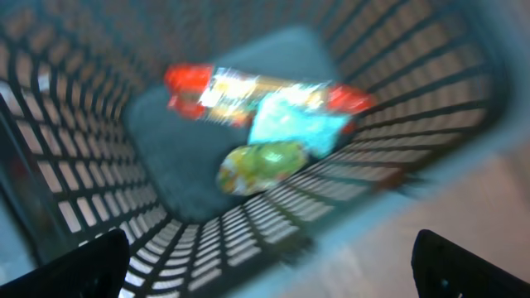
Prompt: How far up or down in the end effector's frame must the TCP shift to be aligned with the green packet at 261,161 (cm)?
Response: Down by 12.6 cm

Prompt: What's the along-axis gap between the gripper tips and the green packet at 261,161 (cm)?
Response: 29.3 cm

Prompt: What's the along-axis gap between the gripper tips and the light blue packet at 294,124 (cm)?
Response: 32.9 cm

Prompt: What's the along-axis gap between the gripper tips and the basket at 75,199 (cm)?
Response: 11.9 cm

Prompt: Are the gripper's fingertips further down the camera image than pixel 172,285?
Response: No

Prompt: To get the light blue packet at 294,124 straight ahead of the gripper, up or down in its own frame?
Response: Down

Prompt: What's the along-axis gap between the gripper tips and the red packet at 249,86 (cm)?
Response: 33.9 cm

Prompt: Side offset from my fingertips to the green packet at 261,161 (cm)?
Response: Left by 0.8 cm

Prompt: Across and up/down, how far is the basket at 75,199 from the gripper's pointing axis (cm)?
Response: Left by 16.6 cm; down by 6.9 cm

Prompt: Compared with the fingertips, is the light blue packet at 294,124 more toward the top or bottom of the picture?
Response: Top

